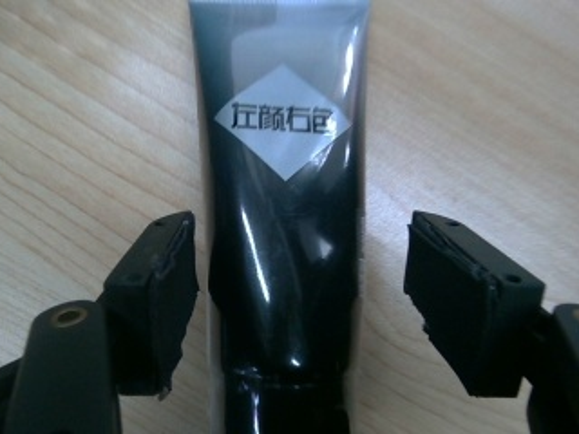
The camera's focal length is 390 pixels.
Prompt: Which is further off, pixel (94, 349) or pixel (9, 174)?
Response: pixel (9, 174)

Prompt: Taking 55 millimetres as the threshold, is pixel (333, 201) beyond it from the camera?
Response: Yes

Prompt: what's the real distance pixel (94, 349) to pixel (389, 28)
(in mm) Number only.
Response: 134

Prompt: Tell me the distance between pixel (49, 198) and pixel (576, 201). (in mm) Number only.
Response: 175

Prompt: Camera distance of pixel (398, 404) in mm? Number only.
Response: 126

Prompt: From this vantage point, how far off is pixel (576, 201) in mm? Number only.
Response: 133

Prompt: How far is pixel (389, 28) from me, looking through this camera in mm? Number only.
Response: 138

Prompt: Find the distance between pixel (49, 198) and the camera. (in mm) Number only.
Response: 129

